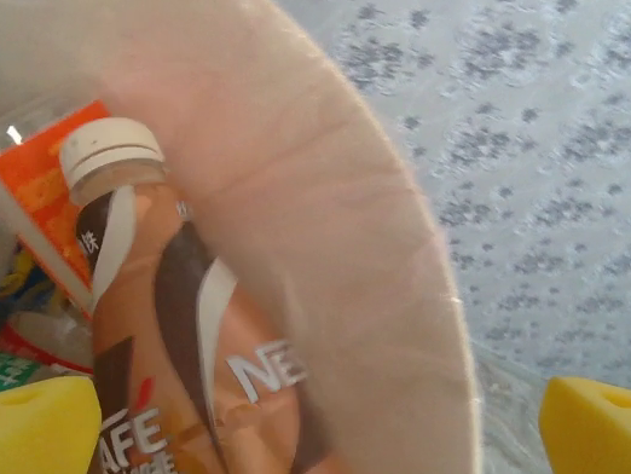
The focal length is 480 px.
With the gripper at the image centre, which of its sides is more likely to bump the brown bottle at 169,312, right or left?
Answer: left
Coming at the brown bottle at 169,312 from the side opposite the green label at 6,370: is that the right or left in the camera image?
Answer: right
